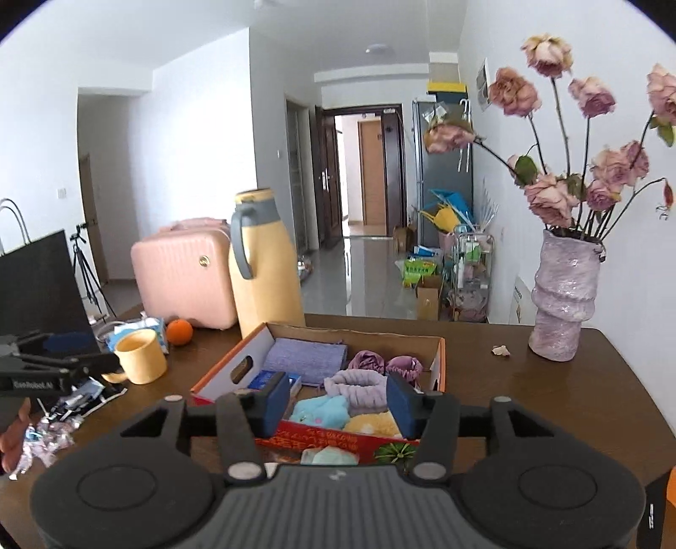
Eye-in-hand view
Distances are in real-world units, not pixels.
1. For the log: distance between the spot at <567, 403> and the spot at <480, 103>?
234 cm
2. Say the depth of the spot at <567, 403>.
38 cm
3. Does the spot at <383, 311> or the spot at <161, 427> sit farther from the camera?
The spot at <383, 311>
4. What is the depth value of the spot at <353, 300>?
279 cm
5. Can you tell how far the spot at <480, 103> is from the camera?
185 cm
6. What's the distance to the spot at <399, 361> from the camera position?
47 cm
